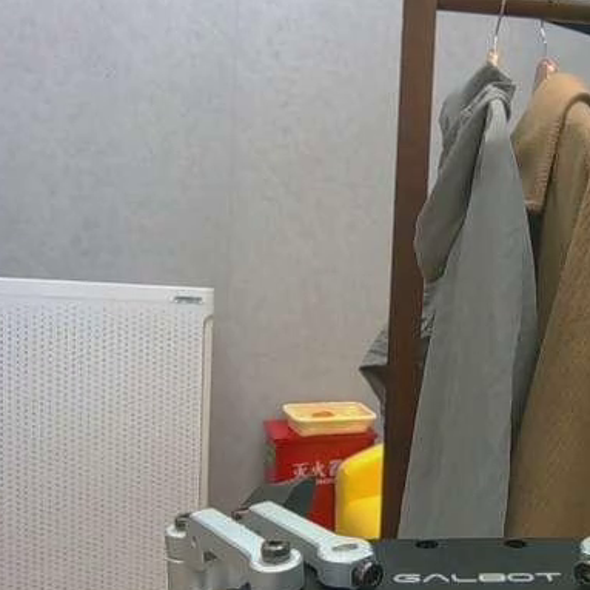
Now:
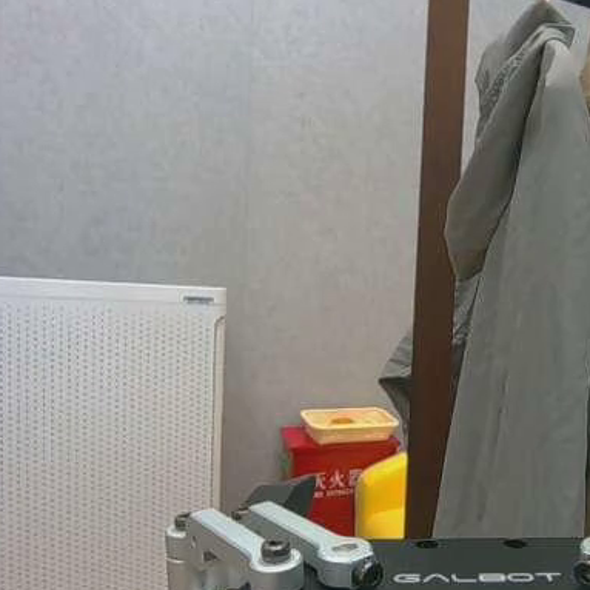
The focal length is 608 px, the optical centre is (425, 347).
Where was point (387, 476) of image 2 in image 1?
[365, 466]
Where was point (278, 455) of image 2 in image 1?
[262, 447]
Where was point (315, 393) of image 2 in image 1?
[296, 387]
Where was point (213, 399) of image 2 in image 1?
[201, 393]
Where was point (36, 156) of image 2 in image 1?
[29, 162]
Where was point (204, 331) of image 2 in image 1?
[193, 329]
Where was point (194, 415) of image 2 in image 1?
[184, 407]
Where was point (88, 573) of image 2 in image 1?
[83, 557]
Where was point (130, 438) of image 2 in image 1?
[123, 429]
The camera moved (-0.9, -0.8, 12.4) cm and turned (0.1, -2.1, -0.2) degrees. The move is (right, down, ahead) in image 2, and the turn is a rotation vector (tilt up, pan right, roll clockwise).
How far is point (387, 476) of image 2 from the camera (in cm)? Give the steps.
Match in image 1: (365, 466)
Lens distortion: small
Corrected for the turn = (365, 466) rotated by (-0.1, 2.1, 0.2) degrees = (387, 467)
Parallax in y = 467 - 476 = -9 px, too small to triangulate
Depth ≈ 189.9 cm
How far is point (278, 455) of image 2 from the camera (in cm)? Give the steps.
Match in image 1: (262, 447)
Lens distortion: small
Corrected for the turn = (262, 447) rotated by (-0.1, 2.1, 0.2) degrees = (285, 447)
Parallax in y = 447 - 455 = -8 px, too small to triangulate
Depth ≈ 201.6 cm
